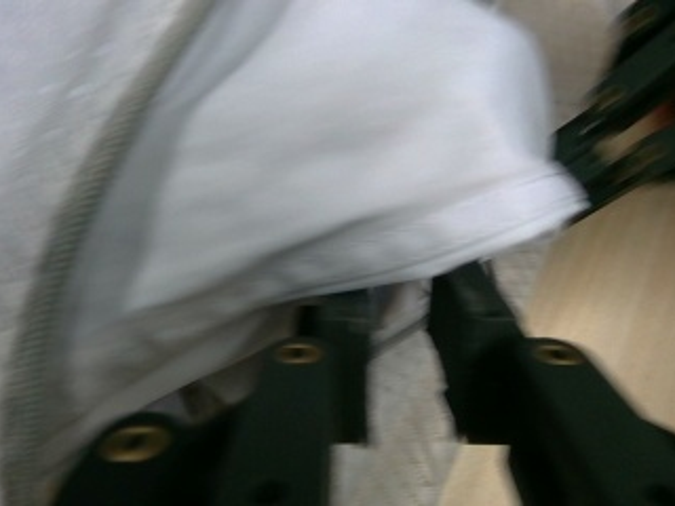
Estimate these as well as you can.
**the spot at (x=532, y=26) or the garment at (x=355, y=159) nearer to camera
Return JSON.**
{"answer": "garment at (x=355, y=159)"}

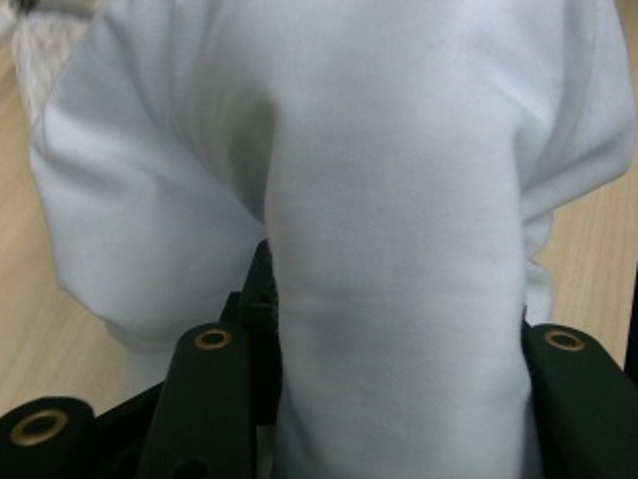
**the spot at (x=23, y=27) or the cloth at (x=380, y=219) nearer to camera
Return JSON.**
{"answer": "cloth at (x=380, y=219)"}

